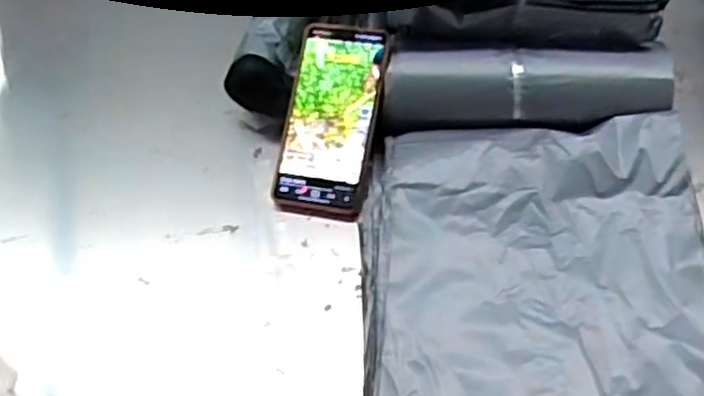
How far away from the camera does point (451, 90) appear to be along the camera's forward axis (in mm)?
593

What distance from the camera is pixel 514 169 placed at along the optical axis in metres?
0.556

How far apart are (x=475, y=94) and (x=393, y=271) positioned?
0.175 metres

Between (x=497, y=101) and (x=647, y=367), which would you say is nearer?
(x=647, y=367)

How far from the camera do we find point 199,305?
0.552 meters

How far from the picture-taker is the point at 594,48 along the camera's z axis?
1.930ft

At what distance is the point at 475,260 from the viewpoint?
523 mm

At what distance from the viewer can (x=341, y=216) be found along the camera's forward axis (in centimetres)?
59.0

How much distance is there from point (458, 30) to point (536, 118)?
4.02 inches

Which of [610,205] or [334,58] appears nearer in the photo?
[610,205]

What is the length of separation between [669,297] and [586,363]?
79mm

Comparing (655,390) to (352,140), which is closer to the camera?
(655,390)

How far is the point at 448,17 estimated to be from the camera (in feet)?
1.960

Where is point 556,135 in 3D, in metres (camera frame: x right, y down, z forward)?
(0.166, -0.051, 0.567)

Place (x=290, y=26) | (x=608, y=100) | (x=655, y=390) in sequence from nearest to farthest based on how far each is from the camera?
(x=655, y=390) < (x=608, y=100) < (x=290, y=26)

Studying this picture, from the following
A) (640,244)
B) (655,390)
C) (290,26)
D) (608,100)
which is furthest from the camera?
(290,26)

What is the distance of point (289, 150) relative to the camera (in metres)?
0.605

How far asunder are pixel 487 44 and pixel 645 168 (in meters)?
0.172

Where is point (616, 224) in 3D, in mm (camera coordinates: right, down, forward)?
(201, 20, 529)

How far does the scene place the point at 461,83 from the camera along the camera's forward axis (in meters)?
0.591

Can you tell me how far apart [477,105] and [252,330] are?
26.3cm

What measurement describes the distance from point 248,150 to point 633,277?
352 mm

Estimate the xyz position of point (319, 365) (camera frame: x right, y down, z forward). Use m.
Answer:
(-0.024, 0.123, 0.511)
